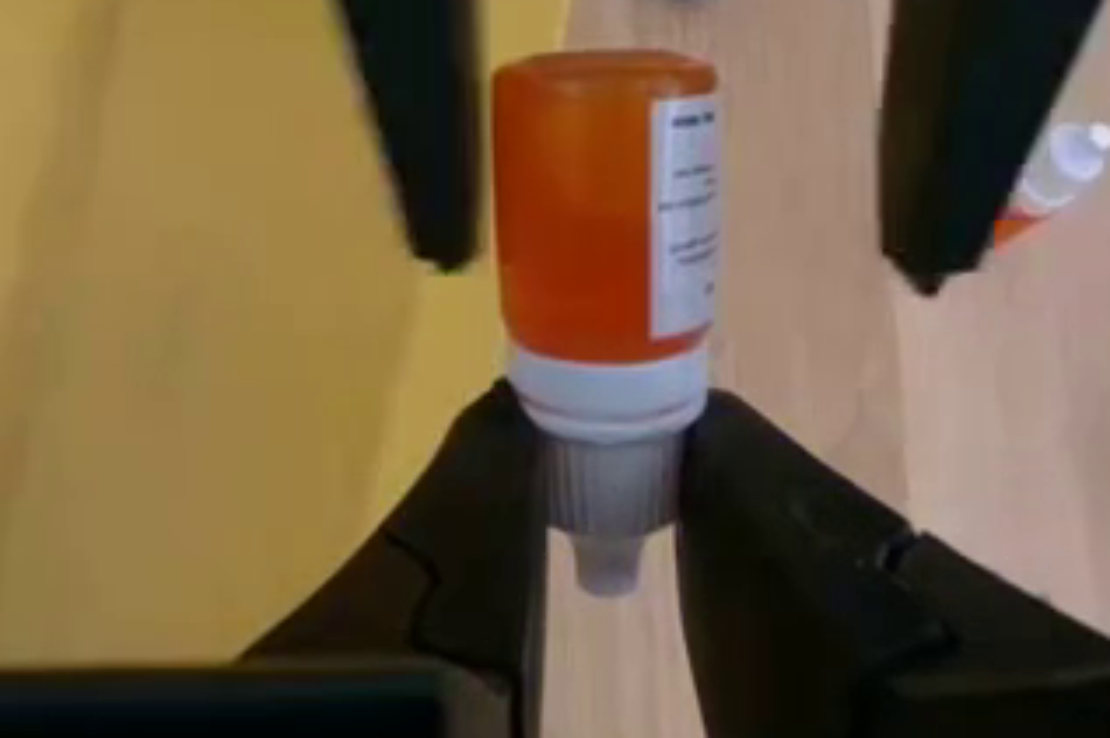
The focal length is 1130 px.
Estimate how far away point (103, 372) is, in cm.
21.9
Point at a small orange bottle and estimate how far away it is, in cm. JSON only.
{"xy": [604, 113], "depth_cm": 9.1}
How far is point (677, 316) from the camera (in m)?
0.095
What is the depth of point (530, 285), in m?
0.096
